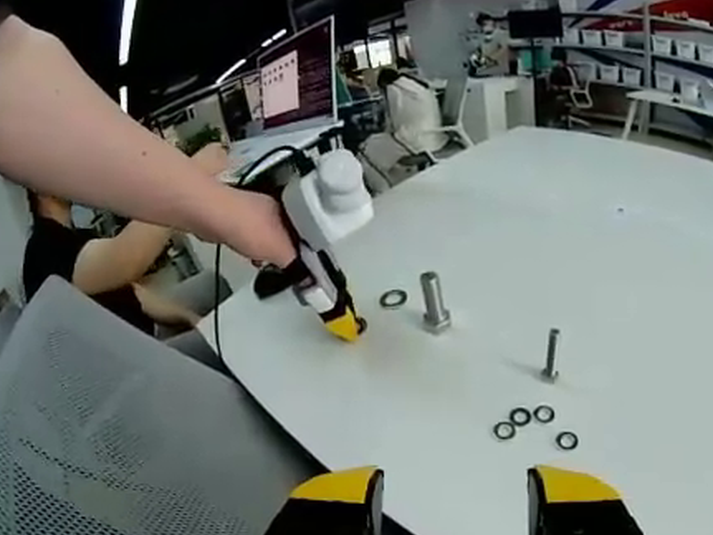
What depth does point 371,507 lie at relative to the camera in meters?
0.079

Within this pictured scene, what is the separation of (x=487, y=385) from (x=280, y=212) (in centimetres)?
25.5

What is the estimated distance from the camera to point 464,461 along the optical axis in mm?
237

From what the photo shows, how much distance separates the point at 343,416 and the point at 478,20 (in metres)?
5.190

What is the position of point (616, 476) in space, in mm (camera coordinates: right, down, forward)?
(189, 154, 171)

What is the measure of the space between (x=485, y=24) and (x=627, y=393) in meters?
5.152

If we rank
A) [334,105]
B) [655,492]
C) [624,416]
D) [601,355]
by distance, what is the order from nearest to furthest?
[655,492] → [624,416] → [601,355] → [334,105]

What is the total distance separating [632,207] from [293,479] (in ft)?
2.150

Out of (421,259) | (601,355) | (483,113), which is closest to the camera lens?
(601,355)

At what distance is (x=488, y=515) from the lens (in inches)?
7.52

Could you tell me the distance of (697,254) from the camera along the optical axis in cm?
32.5

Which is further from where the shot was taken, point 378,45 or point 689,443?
point 378,45

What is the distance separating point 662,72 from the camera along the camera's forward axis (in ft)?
8.264

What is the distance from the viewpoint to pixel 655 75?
261.5 cm

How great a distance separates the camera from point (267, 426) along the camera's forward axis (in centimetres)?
33.9

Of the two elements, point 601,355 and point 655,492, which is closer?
point 655,492

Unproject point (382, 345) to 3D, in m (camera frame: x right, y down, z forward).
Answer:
(0.029, 0.086, 0.381)

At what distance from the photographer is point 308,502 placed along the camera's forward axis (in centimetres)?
8.1

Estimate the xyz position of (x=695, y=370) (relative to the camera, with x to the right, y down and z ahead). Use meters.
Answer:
(0.320, 0.088, 0.204)

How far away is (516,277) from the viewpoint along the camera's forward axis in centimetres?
40.5

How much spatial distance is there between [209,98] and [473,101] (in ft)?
11.524

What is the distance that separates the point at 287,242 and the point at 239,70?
206.37 inches
